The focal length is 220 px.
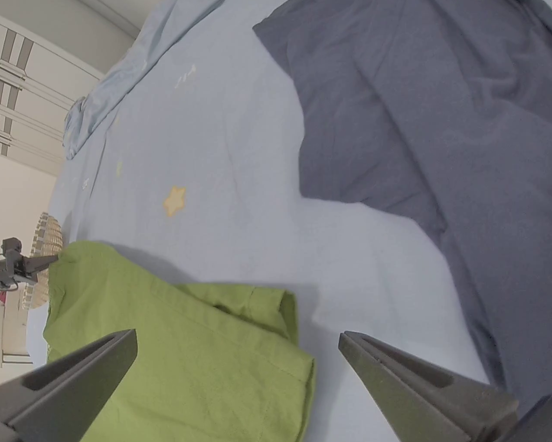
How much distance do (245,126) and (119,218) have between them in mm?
225

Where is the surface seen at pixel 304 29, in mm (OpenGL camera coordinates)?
(37, 194, -192)

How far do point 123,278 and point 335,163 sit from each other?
0.21m

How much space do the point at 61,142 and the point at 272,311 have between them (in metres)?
2.12

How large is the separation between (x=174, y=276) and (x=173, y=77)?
14.14 inches

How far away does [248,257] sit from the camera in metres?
0.15

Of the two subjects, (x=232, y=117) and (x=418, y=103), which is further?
(x=232, y=117)

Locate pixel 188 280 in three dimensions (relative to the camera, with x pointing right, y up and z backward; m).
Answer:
(-0.072, -0.050, -0.173)

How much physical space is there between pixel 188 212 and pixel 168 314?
0.09 m

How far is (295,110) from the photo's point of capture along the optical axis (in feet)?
0.57

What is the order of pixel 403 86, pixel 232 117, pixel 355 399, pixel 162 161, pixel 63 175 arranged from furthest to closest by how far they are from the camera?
pixel 63 175 > pixel 162 161 > pixel 232 117 > pixel 403 86 > pixel 355 399

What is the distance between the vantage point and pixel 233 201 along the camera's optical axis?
177 mm

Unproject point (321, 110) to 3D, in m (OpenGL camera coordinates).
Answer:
(0.035, 0.079, -0.155)

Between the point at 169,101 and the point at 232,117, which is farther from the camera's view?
the point at 169,101

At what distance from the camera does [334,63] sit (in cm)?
16.3

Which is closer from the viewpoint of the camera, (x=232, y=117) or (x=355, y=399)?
(x=355, y=399)

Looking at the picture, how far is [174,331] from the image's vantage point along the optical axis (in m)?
0.14

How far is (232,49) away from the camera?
264 millimetres

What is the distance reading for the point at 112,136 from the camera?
0.43 m

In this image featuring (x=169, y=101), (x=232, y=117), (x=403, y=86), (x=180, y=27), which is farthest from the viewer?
(x=180, y=27)

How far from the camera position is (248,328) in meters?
0.12

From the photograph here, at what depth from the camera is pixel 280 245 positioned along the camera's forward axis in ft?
0.48

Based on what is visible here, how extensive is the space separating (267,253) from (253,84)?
0.576ft
